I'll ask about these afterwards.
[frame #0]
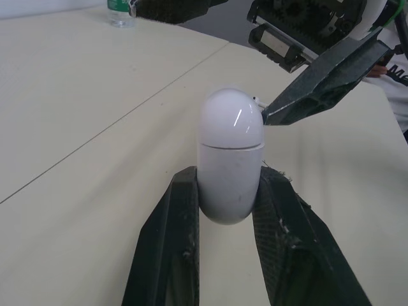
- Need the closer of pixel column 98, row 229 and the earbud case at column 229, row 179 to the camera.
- The earbud case at column 229, row 179.
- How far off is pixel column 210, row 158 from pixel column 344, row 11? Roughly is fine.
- Approx. 10 centimeters.
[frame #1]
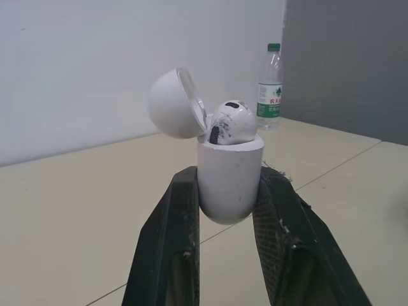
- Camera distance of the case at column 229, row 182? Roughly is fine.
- Approx. 7 centimeters.
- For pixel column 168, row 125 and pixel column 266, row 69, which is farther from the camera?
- Pixel column 266, row 69.
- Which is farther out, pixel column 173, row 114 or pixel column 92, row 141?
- Pixel column 92, row 141.
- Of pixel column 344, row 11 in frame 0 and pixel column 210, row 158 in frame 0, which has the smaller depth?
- Pixel column 210, row 158 in frame 0.
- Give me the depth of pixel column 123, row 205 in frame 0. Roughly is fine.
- Approx. 22 centimeters.
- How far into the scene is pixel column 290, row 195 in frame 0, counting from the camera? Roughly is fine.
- Approx. 7 centimeters.
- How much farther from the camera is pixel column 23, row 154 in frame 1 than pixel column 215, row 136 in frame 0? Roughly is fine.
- 44 centimeters.
